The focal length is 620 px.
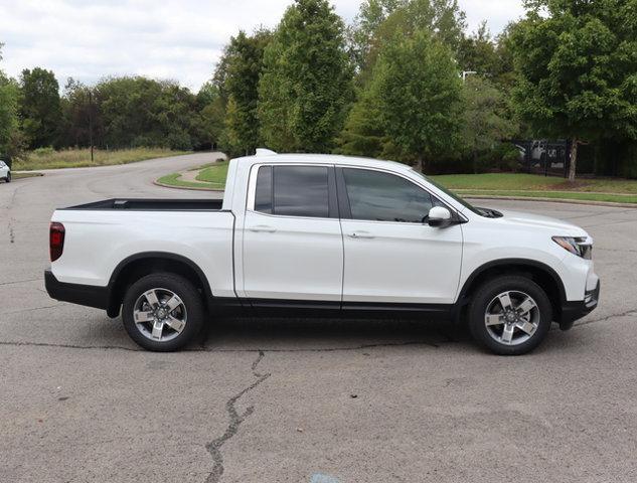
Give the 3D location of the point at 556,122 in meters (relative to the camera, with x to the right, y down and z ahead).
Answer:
(9.37, -4.69, 24.23)

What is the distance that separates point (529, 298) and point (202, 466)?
10.6ft

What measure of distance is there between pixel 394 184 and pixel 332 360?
66.1 inches

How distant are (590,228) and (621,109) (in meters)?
11.0

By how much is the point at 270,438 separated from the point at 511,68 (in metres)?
58.6

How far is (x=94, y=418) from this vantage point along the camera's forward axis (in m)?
4.23

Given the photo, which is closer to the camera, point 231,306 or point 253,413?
point 253,413

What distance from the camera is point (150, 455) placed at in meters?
3.72

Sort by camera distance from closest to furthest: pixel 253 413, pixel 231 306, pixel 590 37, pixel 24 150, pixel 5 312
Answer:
pixel 253 413 < pixel 231 306 < pixel 5 312 < pixel 590 37 < pixel 24 150

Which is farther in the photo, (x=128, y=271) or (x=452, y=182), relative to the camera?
(x=452, y=182)

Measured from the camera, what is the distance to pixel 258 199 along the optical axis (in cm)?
561

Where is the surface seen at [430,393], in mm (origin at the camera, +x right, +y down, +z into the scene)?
(842, 1149, 4648)

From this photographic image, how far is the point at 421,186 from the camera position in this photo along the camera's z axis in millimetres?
5594

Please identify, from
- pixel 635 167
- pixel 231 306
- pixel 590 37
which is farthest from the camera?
pixel 635 167

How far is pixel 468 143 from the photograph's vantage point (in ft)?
111

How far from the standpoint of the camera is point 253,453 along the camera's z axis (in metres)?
3.74

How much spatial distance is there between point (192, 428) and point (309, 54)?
26.0 m

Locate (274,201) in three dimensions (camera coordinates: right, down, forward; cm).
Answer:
(-40, -36, 561)

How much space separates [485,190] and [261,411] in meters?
21.7

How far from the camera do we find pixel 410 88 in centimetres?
2878

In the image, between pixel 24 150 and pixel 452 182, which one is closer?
pixel 452 182

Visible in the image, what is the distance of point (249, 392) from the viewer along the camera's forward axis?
4680 millimetres

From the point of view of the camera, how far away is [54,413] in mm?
4316
